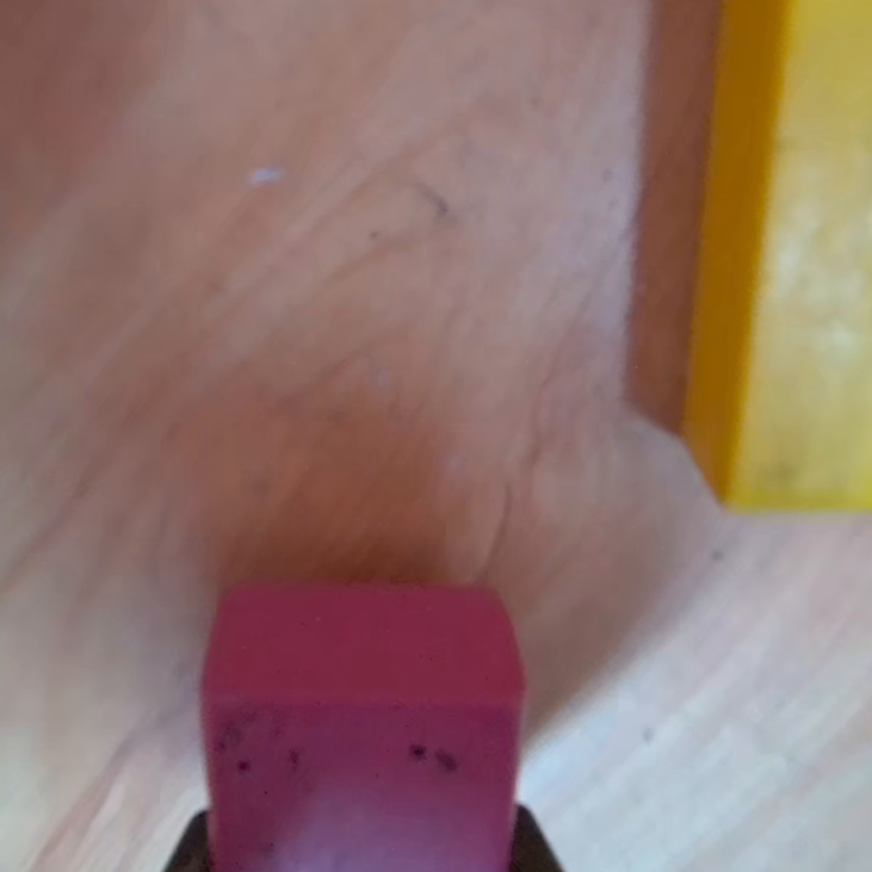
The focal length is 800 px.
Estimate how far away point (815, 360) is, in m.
0.07
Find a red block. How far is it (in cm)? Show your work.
Location: (360, 684)
Opposite edges: (211, 849), (508, 849)
Apparent span = 508 - 211 = 297 px
True span: about 2.8 cm
Depth = focal length * true span / apparent span = 800 * 2.8 / 297 = 7.5 cm
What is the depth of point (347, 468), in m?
0.09
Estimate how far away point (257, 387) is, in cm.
8.8
